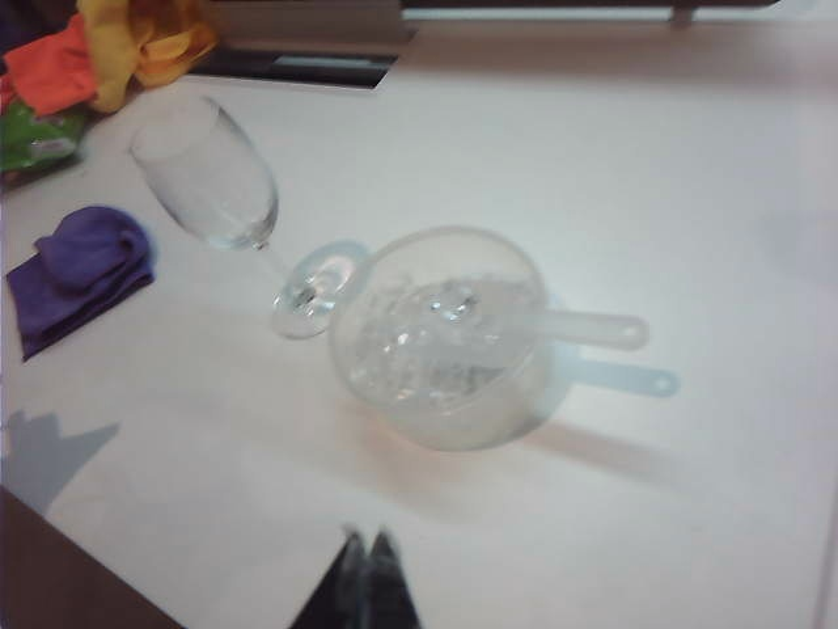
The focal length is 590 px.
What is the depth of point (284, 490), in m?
0.442
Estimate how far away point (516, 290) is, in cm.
40.8
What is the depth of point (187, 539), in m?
0.442
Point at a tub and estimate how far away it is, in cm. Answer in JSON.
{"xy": [437, 341], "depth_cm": 40.7}
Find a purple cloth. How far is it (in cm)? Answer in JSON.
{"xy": [79, 267], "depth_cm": 62.9}
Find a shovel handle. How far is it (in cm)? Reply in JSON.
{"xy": [597, 329], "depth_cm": 41.4}
